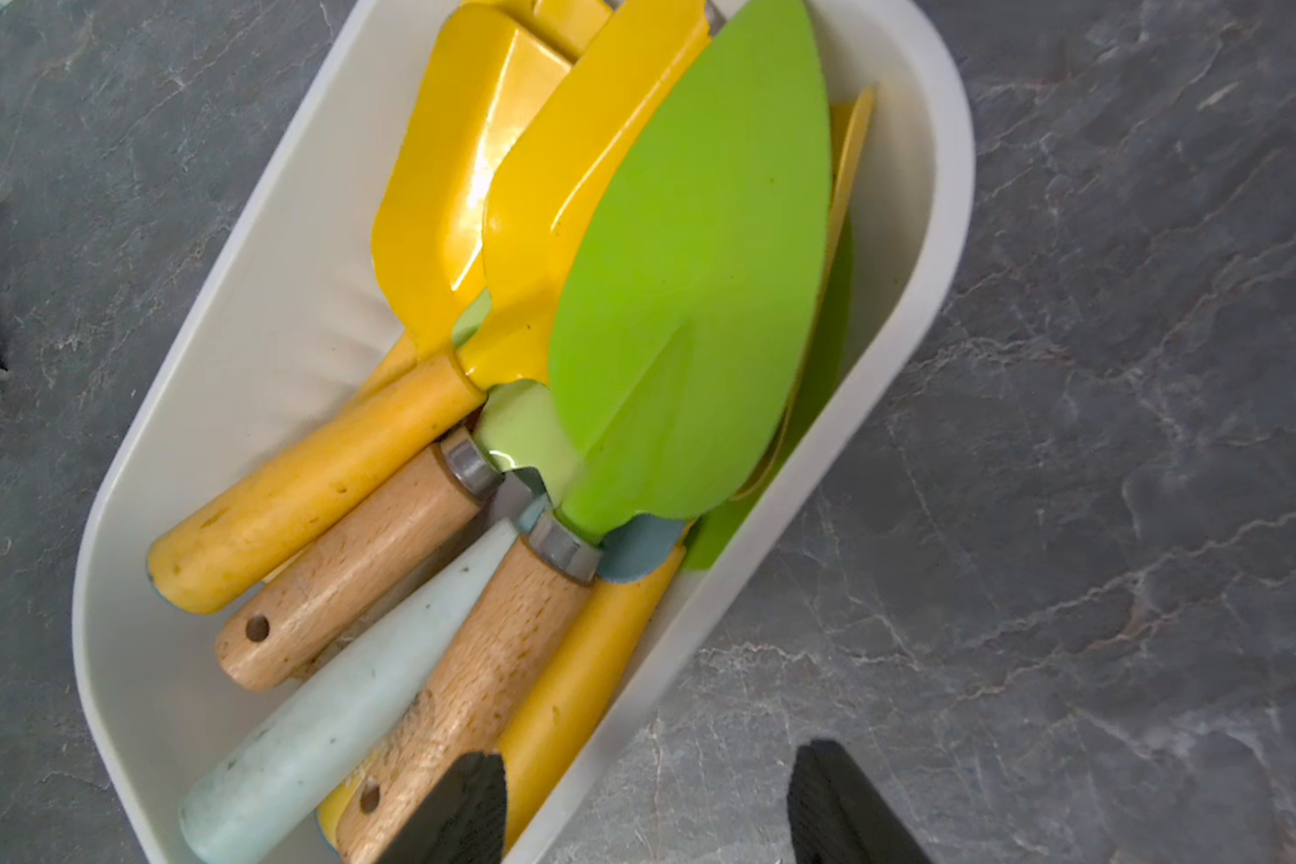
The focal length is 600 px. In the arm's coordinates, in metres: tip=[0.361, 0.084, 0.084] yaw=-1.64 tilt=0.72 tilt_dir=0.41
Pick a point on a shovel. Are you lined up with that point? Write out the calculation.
Shovel: at (687, 306)
Where the gripper would land if lowered vertically: (751, 703)
Error right in the picture ~ -0.001 m
Error up in the picture ~ 0.088 m
Picture right, in the arm's axes = (cos(yaw), sin(yaw)) = (cos(-1.64), sin(-1.64)) = (-0.069, -0.998)
Picture up, in the arm's axes = (-sin(yaw), cos(yaw)) = (0.998, -0.069)
Move = error right * picture right + error up * picture up = -0.001 * (-0.069, -0.998) + 0.088 * (0.998, -0.069) = (0.088, -0.005) m
New position = tip + move = (0.361, 0.084) + (0.088, -0.005) = (0.449, 0.079) m
Length of the move = sqrt(0.088**2 + (-0.005)**2) = 0.088 m
Lined up (within 0.02 m)? 0.088 >= 0.02, so no
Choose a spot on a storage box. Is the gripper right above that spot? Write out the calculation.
Storage box: at (290, 328)
Where the gripper would land if lowered vertically: (751, 703)
Error right in the picture ~ -0.132 m
Error up in the picture ~ 0.102 m
Picture right, in the arm's axes = (cos(yaw), sin(yaw)) = (cos(-1.64), sin(-1.64)) = (-0.069, -0.998)
Picture up, in the arm's axes = (-sin(yaw), cos(yaw)) = (0.998, -0.069)
Move = error right * picture right + error up * picture up = -0.132 * (-0.069, -0.998) + 0.102 * (0.998, -0.069) = (0.111, 0.125) m
New position = tip + move = (0.361, 0.084) + (0.111, 0.125) = (0.472, 0.209) m
Length of the move = sqrt(0.111**2 + 0.125**2) = 0.167 m
Lined up (within 0.02 m)? 0.167 >= 0.02, so no
